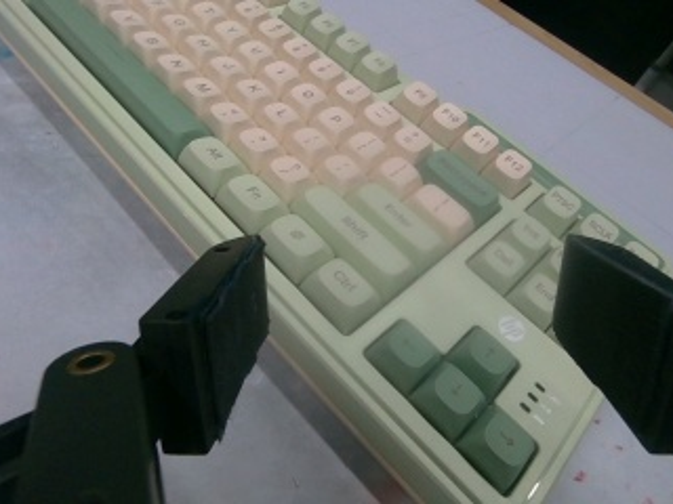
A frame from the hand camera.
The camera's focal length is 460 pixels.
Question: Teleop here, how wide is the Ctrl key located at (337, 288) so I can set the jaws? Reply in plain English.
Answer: The Ctrl key located at (337, 288) has a width of 2.2 centimetres.

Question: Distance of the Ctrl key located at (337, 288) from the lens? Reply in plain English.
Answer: The camera is separated from the Ctrl key located at (337, 288) by 14.6 centimetres.

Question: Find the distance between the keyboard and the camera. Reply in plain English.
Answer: Relative to the camera, the keyboard sits at a depth of 19.0 centimetres.

